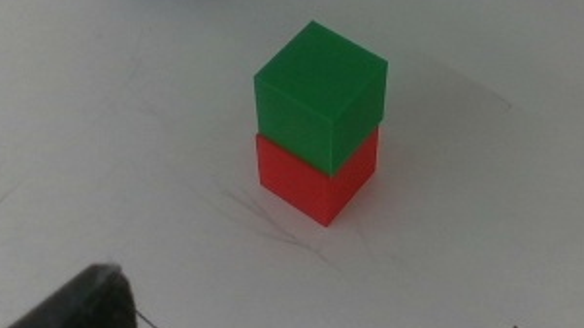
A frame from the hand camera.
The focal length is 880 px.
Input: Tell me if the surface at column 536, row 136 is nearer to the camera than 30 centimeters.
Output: no
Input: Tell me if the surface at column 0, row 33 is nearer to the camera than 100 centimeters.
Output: yes
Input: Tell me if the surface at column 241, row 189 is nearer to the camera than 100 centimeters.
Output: yes
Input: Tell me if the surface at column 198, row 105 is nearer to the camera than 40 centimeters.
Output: no
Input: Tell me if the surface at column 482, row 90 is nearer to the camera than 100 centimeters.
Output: yes
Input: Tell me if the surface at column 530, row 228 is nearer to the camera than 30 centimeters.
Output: no
